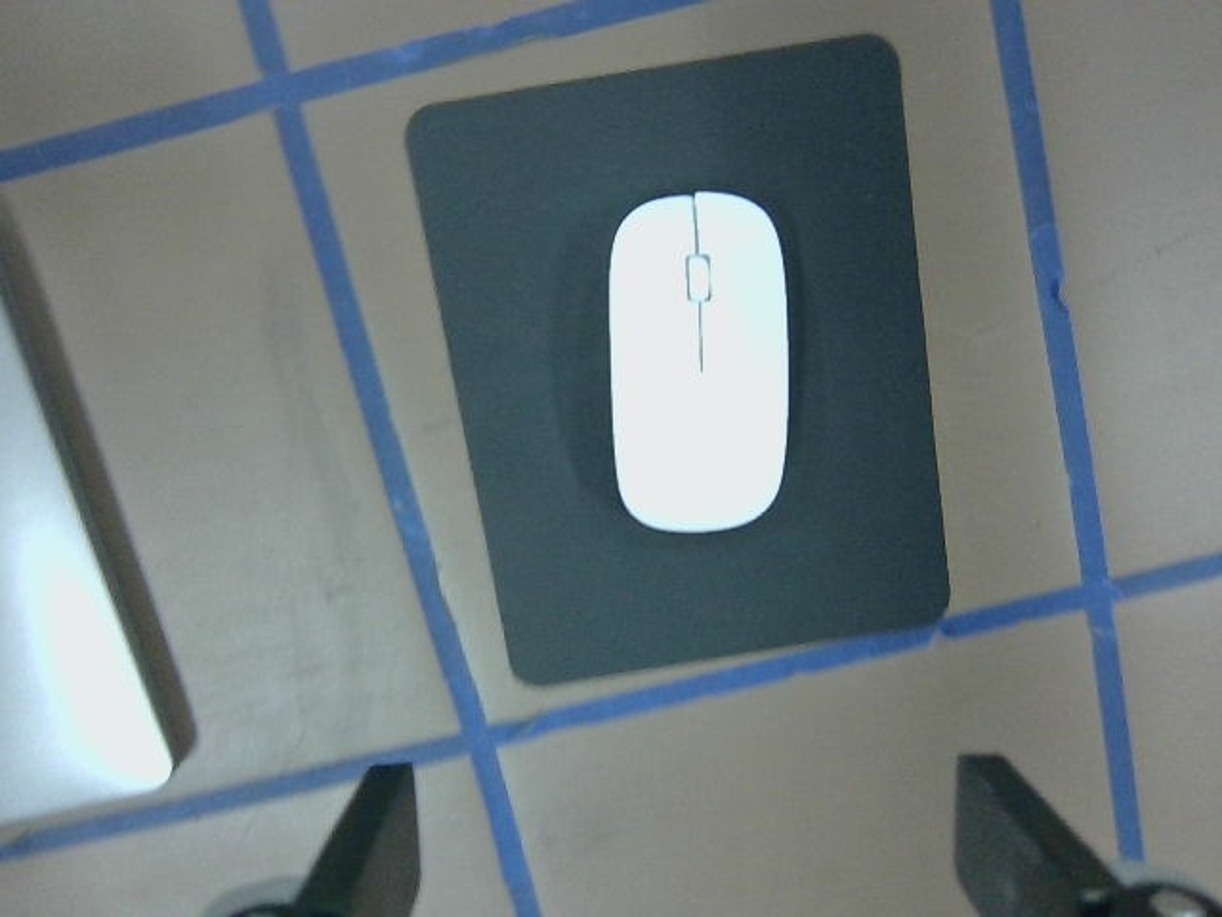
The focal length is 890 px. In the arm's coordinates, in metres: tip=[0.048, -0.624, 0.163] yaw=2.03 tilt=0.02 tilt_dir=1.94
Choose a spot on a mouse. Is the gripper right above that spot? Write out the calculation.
Mouse: pixel (697, 306)
Spot straight below the gripper: (639, 567)
Offset right in the picture ≈ 0.021 m
Offset up in the picture ≈ 0.092 m
Picture right, in the arm's axes = (cos(yaw), sin(yaw)) = (cos(2.03), sin(2.03)) = (-0.443, 0.896)
Picture up, in the arm's axes = (-sin(yaw), cos(yaw)) = (-0.896, -0.443)
Move = offset right × picture right + offset up × picture up = 0.021 × (-0.443, 0.896) + 0.092 × (-0.896, -0.443) = (-0.092, -0.022) m
New position = tip + move = (0.048, -0.624) + (-0.092, -0.022) = (-0.044, -0.646) m
Distance to move = √((-0.092)² + (-0.022)²) = 0.095 m
Lined up (within 0.02 m)? 0.095 ≥ 0.02, so no
